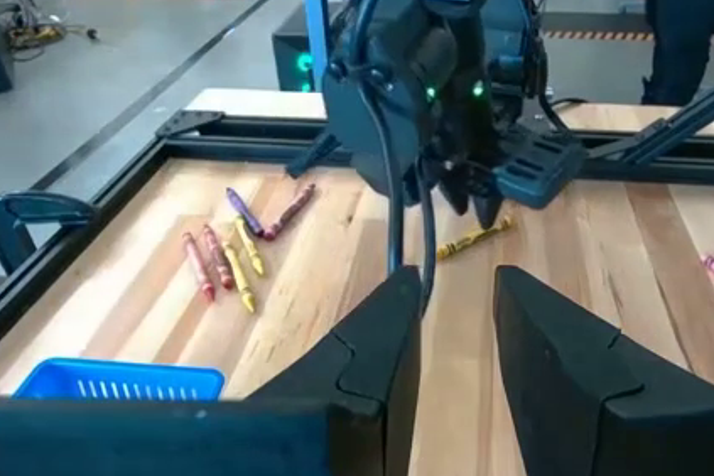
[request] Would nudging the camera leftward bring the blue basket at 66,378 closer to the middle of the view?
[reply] yes
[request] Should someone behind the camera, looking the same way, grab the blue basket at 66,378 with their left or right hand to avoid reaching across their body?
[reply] left
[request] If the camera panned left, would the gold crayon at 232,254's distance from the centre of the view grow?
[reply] no
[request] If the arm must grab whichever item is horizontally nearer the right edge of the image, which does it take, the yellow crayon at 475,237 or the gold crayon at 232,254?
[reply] the yellow crayon
